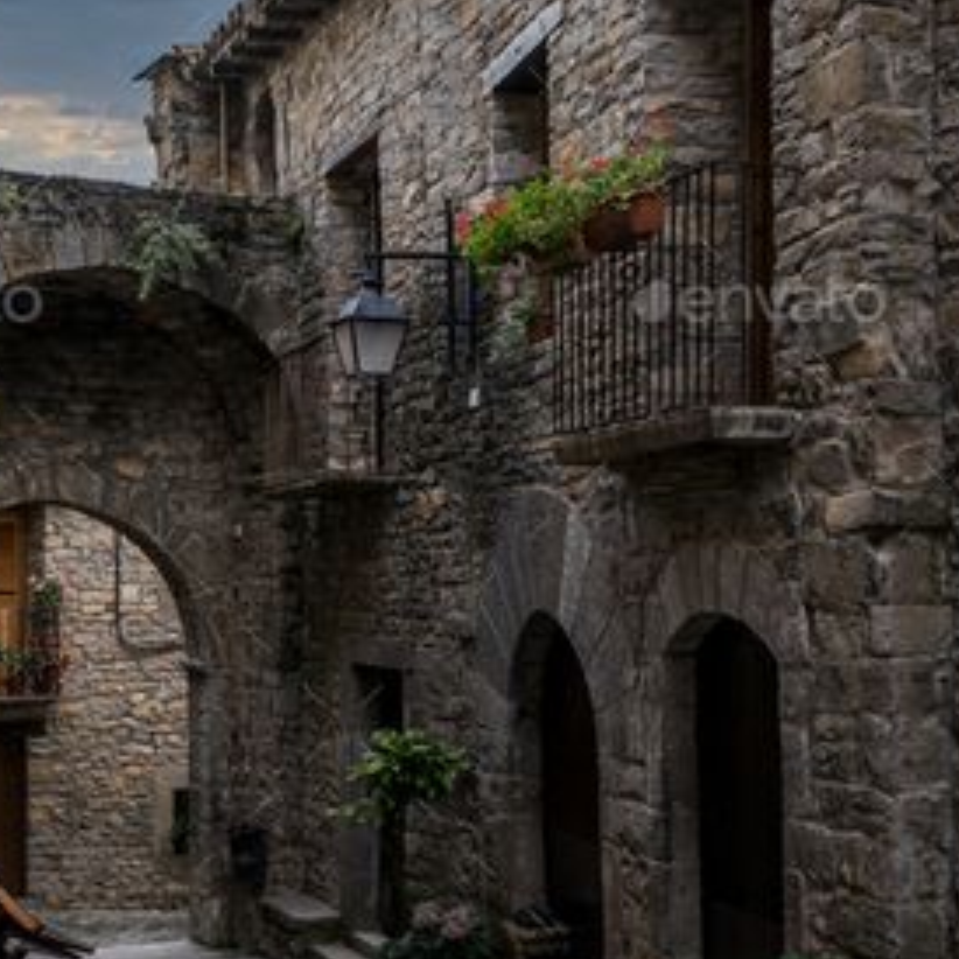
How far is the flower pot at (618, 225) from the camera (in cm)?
873.4
